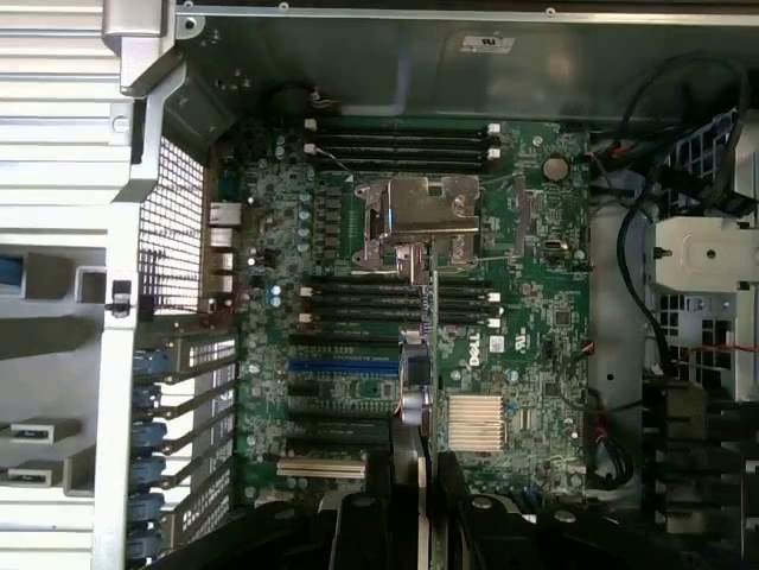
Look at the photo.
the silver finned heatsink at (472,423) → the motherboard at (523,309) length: 102 millimeters
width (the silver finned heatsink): 46 millimeters
